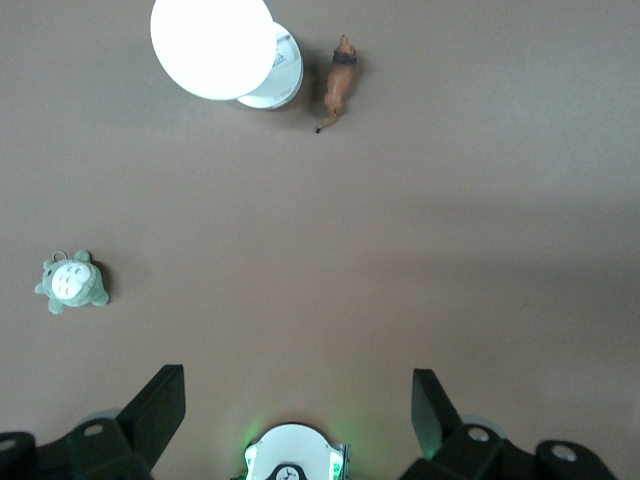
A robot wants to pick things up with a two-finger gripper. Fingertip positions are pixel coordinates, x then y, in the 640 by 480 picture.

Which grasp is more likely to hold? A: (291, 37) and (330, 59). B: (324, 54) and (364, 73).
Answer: B

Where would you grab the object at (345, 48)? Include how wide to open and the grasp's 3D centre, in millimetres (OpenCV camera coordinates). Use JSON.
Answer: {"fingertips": [[321, 74], [357, 85]], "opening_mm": 52, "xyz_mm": [23, -230, 541]}

